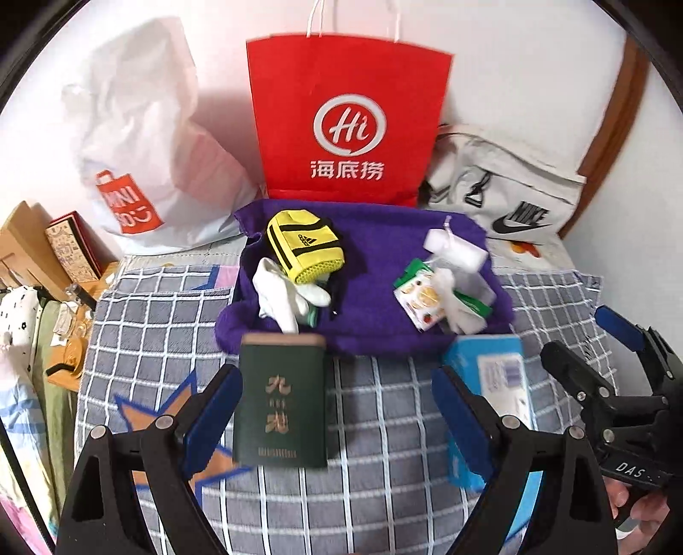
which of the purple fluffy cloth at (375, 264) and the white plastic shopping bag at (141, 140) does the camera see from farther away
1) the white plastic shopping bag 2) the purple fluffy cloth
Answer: 2) the purple fluffy cloth
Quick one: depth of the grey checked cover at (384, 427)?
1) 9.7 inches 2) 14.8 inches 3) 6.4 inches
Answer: 1) 9.7 inches
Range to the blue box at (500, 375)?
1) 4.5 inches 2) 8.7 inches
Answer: 2) 8.7 inches
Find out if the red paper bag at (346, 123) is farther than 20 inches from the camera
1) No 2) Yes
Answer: 1) No
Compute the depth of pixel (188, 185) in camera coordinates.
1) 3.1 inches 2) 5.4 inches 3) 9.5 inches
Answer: 3) 9.5 inches
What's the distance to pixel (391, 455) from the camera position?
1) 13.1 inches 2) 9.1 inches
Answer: 2) 9.1 inches
